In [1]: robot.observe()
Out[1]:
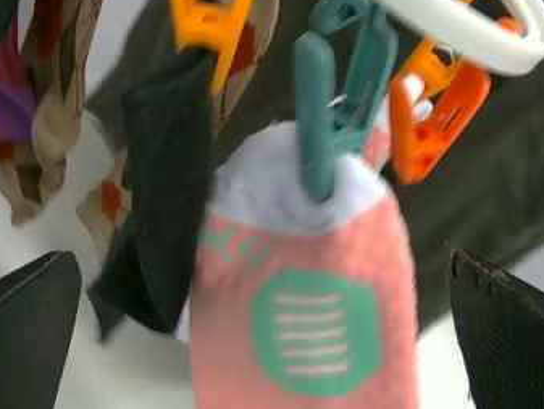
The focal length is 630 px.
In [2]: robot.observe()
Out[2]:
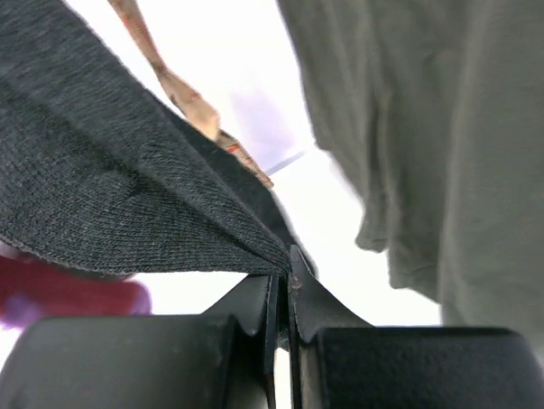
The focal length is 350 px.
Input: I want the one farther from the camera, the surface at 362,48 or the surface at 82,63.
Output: My answer is the surface at 362,48.
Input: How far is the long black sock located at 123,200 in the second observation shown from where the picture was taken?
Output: I'd say 4.3 inches.
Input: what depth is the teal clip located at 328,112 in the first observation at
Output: The depth is 7.5 inches.
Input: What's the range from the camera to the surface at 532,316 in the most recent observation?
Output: Roughly 6.9 inches.
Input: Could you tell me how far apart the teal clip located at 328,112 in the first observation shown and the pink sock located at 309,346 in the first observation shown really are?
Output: 3.3 inches
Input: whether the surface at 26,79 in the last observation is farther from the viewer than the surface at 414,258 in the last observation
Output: no
